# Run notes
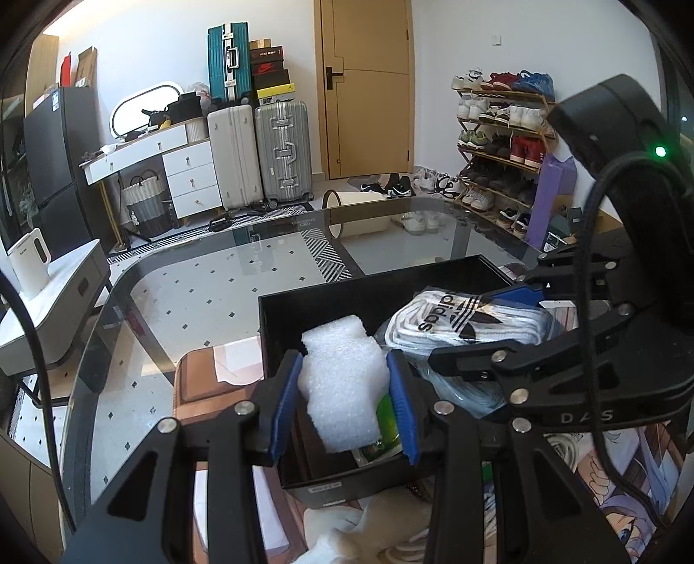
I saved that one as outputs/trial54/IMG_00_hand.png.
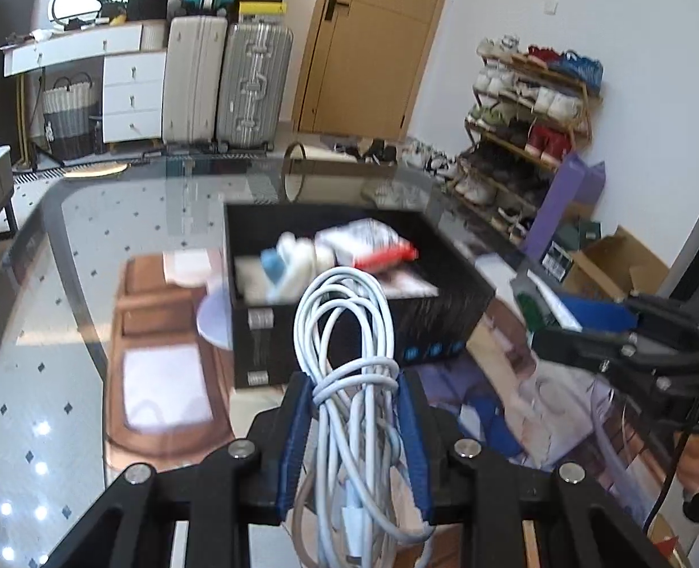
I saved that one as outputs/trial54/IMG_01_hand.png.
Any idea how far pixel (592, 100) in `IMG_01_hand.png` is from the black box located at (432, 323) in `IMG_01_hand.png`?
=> approximately 175.7cm
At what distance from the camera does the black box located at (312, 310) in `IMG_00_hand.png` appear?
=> approximately 17.3cm
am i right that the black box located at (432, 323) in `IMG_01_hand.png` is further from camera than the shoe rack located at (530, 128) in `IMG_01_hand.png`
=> no
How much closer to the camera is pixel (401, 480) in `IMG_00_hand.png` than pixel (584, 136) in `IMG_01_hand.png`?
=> 116.2cm
